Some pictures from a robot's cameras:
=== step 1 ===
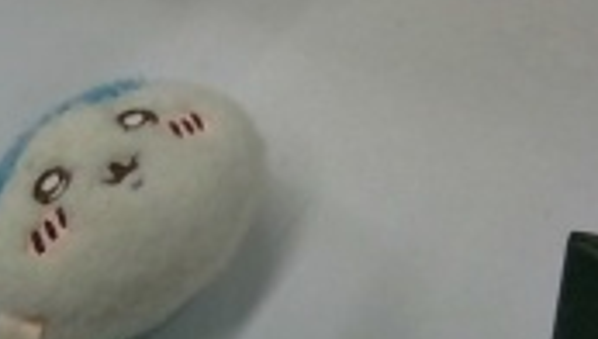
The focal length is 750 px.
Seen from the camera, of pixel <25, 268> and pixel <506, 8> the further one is pixel <506, 8>.
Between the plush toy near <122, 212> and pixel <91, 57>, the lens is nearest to the plush toy near <122, 212>.
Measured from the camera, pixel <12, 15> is 21.2 cm away.
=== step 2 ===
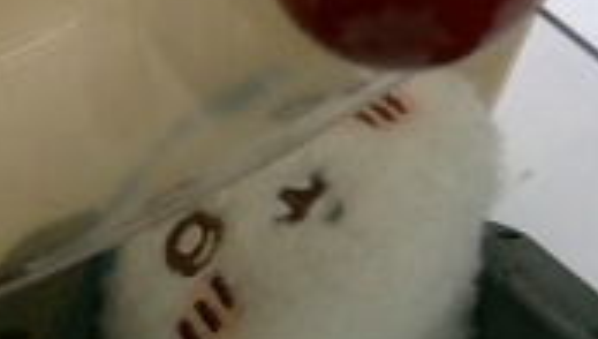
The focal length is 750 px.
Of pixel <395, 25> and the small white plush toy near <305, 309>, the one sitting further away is the small white plush toy near <305, 309>.
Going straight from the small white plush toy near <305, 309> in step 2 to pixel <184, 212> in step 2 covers 1.6 cm.
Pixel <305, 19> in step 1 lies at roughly 20.8 cm from the camera.
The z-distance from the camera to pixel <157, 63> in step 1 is 19.7 cm.
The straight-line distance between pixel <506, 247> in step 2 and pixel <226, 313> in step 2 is 3.7 cm.
